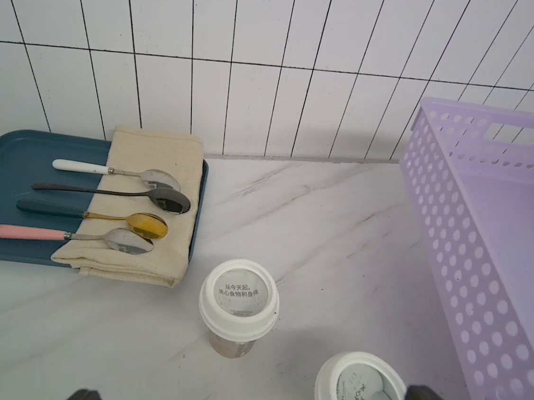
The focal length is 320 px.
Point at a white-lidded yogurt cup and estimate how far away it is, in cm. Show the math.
Position in the image: (238, 293)
Endpoints: (209, 331), (268, 272)
Apparent size = √((268 - 209)² + (331 - 272)²) = 83 px
Real size ≈ 7.2 cm
Depth = focal length × real size / apparent size = 320 × 7.2 / 83 = 27.8 cm
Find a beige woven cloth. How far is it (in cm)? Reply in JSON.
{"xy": [143, 149], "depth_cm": 47.1}
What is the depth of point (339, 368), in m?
0.247
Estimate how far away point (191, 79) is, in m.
0.475
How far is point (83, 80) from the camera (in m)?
0.455
